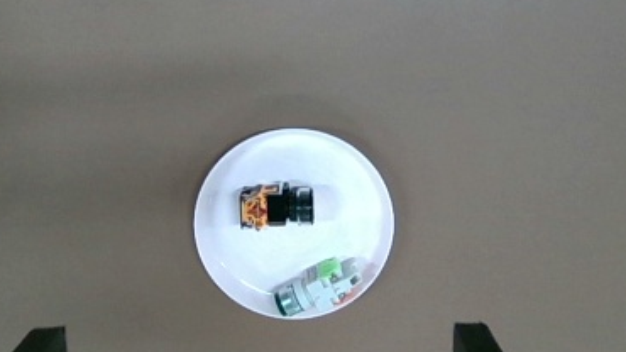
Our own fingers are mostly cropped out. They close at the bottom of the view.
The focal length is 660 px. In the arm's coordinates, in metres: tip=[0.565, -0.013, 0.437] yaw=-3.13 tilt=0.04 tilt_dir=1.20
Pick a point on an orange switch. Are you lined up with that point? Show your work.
Orange switch: pixel (274, 207)
Spot straight below the gripper: (293, 91)
Gap right in the image: about -0.017 m
Gap up in the image: about -0.101 m
Image right, in the arm's axes = (cos(yaw), sin(yaw)) = (cos(-3.13), sin(-3.13)) = (-1.000, -0.012)
Image up, in the arm's axes = (-sin(yaw), cos(yaw)) = (0.012, -1.000)
Move = gap right * image right + gap up * image up = -0.017 * (-1.000, -0.012) + (-0.101) * (0.012, -1.000) = (0.016, 0.101) m
Goal = tip + move = (0.565, -0.013) + (0.016, 0.101) = (0.581, 0.088) m
Length of the move = sqrt(0.016^2 + 0.101^2) = 0.102 m
Lined up (within 0.02 m)? 0.102 >= 0.02, so no
